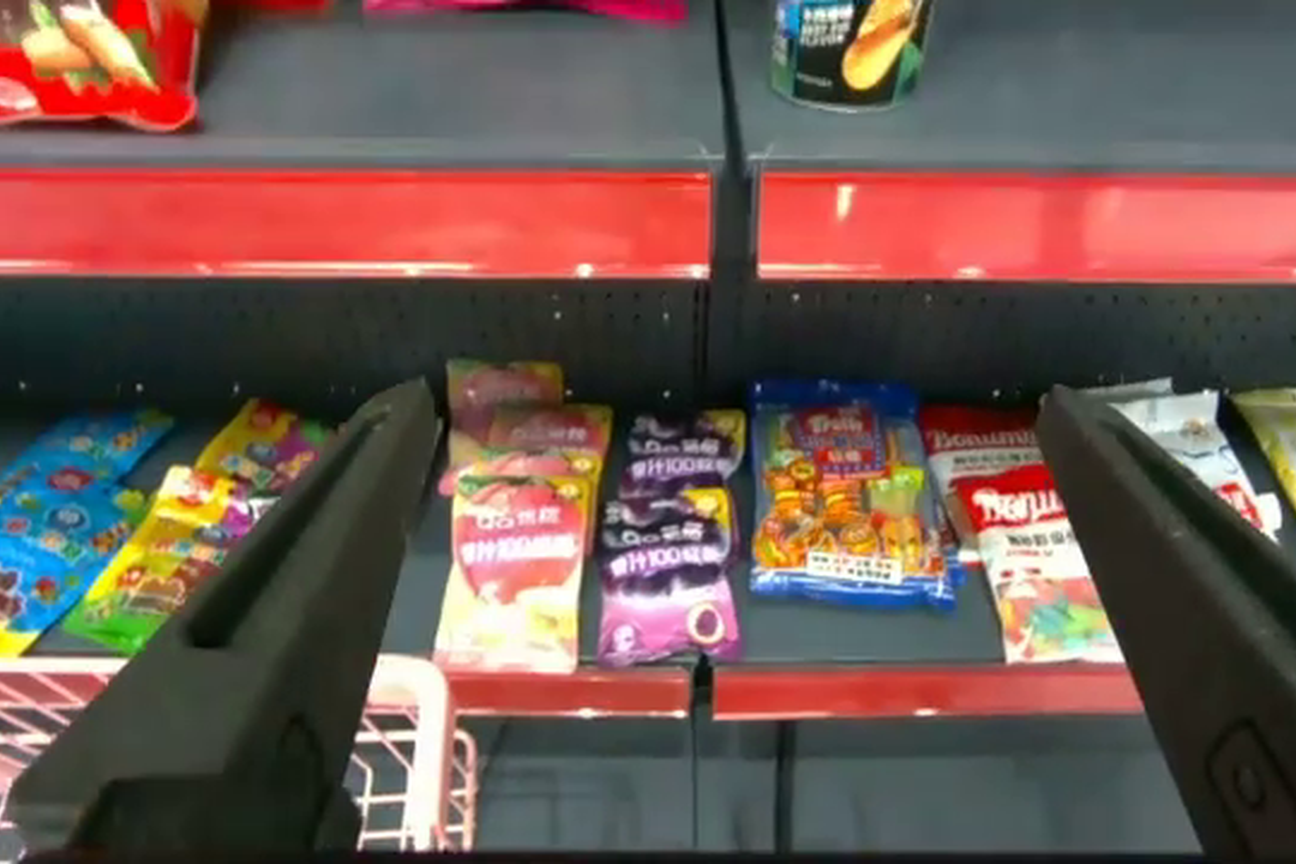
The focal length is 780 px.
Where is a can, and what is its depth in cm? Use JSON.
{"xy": [846, 61], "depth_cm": 31.4}
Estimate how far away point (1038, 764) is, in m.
0.957
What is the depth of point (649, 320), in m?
0.711
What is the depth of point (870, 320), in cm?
71.8
